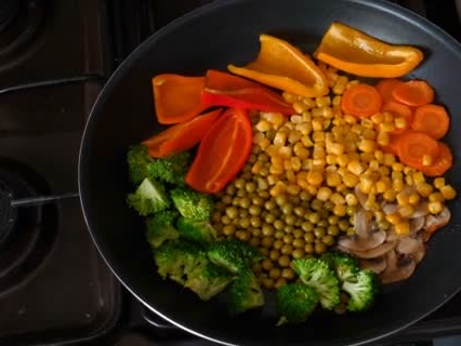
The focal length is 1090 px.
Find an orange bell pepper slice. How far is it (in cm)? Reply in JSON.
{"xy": [365, 53], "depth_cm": 73.4}
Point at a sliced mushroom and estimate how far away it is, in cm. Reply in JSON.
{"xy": [374, 251], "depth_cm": 68.3}
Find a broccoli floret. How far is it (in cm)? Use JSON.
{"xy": [233, 254], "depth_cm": 65.6}
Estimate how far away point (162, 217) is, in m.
0.680
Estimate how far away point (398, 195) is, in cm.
70.3
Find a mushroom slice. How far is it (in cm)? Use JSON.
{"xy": [363, 241], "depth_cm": 68.7}
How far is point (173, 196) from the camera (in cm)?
67.7
